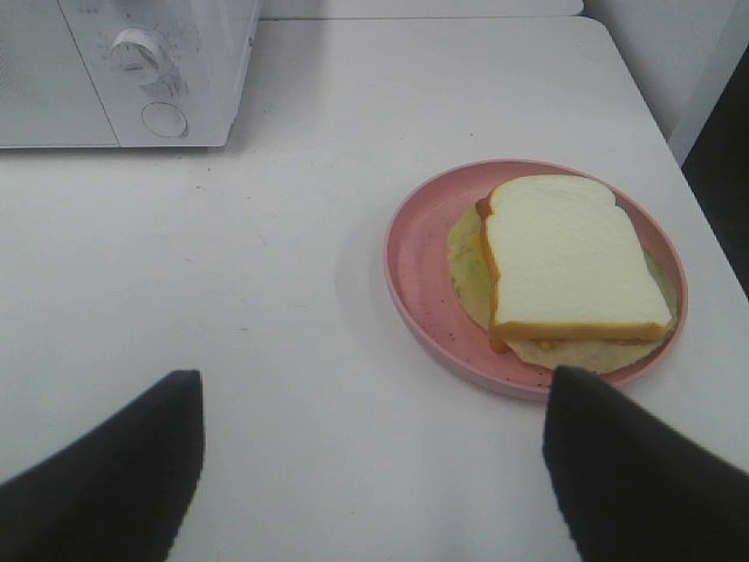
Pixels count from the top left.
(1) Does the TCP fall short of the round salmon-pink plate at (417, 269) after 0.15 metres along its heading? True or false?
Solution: True
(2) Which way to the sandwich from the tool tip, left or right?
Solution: Right
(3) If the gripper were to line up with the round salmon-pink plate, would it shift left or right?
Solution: Right
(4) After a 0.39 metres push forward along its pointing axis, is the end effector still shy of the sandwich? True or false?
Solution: False
